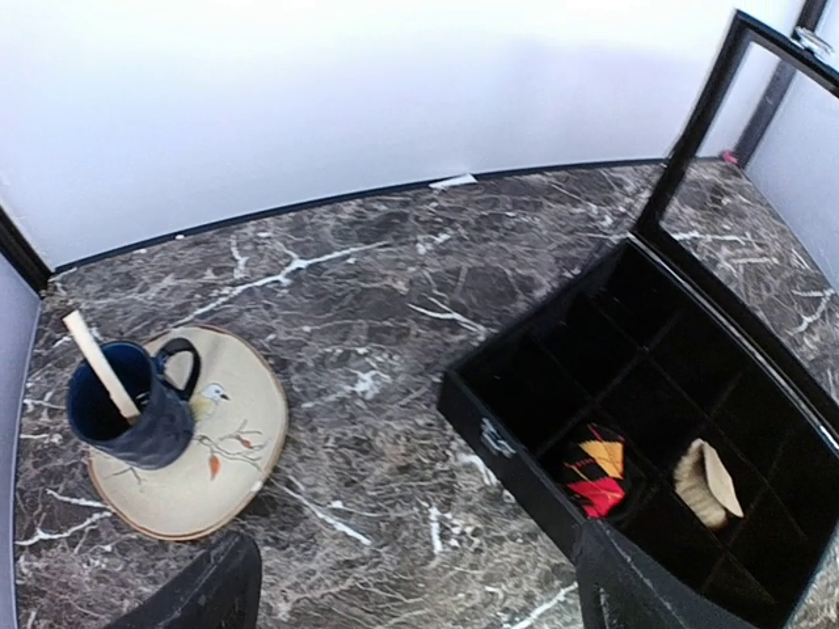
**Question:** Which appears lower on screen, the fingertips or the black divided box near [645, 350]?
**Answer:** the fingertips

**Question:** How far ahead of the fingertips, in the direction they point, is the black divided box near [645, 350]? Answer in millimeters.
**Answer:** 264 mm

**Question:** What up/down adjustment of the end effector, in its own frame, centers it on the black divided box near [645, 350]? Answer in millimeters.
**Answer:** 91 mm down

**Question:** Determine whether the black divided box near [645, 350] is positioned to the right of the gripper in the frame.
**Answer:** yes

